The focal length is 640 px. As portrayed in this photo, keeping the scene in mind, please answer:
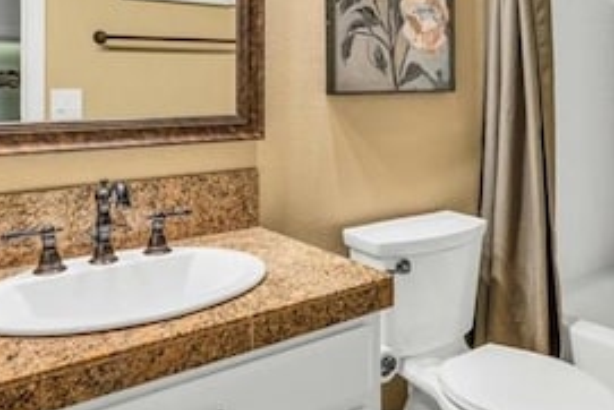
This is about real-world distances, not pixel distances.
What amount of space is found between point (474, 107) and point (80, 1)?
4.26ft

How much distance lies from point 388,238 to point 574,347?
0.79 meters

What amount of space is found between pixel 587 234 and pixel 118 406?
2.07 metres

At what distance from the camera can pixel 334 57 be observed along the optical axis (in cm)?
179

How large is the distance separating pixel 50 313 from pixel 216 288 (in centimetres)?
30

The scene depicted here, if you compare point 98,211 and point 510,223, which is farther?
point 510,223

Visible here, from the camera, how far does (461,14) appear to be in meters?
2.08

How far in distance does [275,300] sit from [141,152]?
24.1 inches

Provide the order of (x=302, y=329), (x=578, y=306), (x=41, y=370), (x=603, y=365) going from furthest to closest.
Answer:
(x=578, y=306), (x=603, y=365), (x=302, y=329), (x=41, y=370)

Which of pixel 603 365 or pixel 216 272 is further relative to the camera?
pixel 603 365

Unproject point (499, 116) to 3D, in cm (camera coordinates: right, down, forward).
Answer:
(63, -29, 200)

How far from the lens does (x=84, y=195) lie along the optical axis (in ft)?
4.90

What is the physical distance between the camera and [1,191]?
1.42 m

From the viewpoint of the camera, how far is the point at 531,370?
1.70m

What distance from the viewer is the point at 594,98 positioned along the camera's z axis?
2.48m

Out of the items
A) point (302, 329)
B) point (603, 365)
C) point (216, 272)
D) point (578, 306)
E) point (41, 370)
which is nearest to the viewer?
point (41, 370)

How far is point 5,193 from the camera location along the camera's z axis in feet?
4.67

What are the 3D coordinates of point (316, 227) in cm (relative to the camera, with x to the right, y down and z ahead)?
(4, 6, 187)

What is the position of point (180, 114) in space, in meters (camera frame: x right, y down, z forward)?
(-0.30, -0.23, 1.59)

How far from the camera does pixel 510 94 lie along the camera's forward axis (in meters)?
1.96

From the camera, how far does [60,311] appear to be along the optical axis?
4.38 ft

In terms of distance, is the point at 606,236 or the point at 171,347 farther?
the point at 606,236

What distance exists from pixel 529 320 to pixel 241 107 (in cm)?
111
